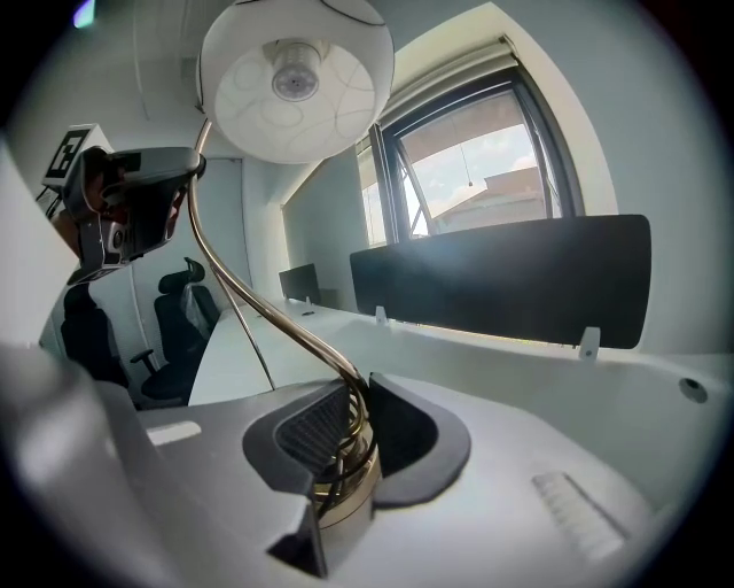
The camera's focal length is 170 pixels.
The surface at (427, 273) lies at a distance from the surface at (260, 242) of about 1735 millimeters.
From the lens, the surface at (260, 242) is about 1568 millimeters away.
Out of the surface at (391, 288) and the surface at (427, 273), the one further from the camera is the surface at (391, 288).
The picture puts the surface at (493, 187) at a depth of 502 millimeters.
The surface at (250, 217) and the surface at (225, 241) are 346 millimeters apart.
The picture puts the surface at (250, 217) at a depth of 1482 millimeters.
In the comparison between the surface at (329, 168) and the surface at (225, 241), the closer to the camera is the surface at (329, 168).
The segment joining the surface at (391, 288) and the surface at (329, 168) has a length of 918 millimeters.
